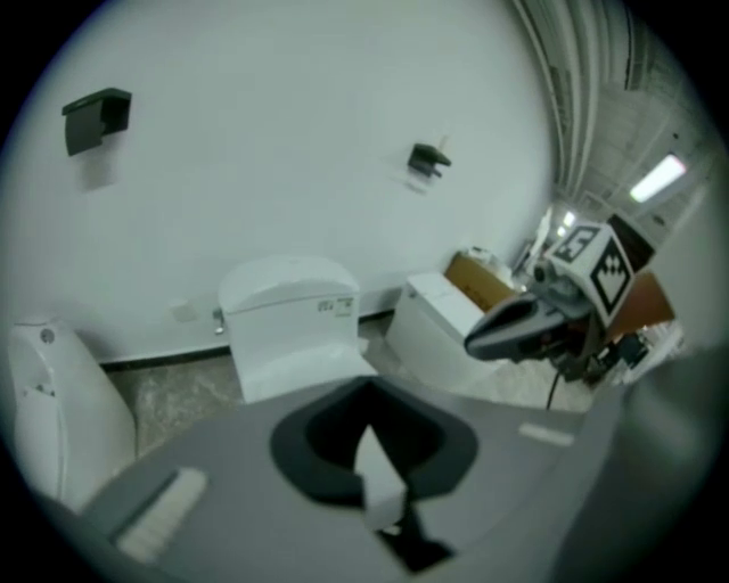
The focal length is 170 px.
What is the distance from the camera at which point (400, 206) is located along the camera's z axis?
0.753 metres

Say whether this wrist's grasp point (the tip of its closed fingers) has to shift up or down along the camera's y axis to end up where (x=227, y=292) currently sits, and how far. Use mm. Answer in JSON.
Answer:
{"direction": "up", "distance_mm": 55}

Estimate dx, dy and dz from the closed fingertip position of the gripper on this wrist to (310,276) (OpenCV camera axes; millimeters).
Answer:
(-147, -94, 302)

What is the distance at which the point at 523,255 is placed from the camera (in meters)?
2.982

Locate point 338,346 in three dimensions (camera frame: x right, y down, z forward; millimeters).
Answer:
(-91, 180, 548)

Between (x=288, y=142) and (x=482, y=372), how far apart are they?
3.939 ft

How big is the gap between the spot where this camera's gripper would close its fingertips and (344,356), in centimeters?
43.7

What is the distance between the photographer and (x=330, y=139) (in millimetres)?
427

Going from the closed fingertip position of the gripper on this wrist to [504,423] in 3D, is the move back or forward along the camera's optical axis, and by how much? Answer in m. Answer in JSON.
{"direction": "back", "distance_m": 0.068}

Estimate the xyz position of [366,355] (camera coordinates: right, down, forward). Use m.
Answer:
(0.000, 0.398, 1.037)

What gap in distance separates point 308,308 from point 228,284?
0.692ft

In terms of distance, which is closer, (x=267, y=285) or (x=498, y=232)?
(x=267, y=285)

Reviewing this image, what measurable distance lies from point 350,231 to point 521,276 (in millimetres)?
4481

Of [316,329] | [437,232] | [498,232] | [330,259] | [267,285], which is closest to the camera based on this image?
[267,285]

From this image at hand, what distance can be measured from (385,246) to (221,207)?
2.385ft

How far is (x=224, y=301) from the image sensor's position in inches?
12.42

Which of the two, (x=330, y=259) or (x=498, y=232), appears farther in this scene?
(x=498, y=232)

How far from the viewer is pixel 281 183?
45.1cm

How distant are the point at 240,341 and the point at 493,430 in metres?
0.466

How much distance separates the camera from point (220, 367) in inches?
26.65

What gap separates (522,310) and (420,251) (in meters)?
0.977

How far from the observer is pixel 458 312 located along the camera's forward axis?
0.848m

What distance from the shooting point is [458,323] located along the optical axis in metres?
0.768

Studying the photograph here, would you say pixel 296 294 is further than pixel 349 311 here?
No

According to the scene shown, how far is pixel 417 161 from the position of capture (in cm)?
60.0

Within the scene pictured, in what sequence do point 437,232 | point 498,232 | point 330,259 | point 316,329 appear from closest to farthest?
point 316,329 → point 330,259 → point 437,232 → point 498,232

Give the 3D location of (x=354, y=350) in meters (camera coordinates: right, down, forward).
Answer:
(-0.040, 0.201, 0.577)
